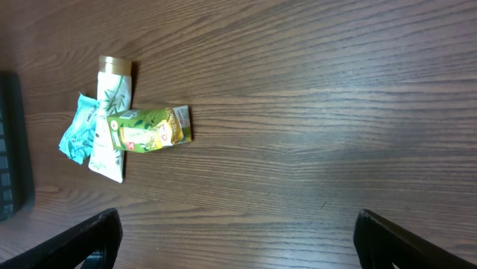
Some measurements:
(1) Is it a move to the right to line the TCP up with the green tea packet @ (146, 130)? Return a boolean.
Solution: false
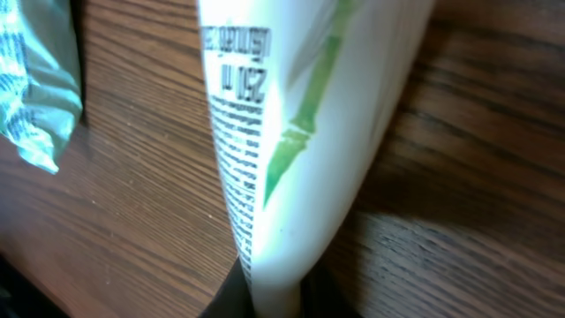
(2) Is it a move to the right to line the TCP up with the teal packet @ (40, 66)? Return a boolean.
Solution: false
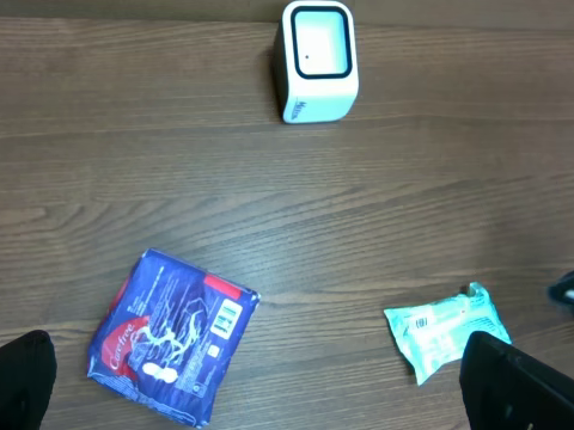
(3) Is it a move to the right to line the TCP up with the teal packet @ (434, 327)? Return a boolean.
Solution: true
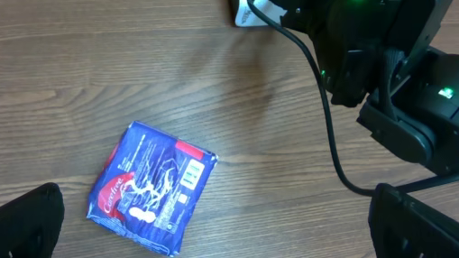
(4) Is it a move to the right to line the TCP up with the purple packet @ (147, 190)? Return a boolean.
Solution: false
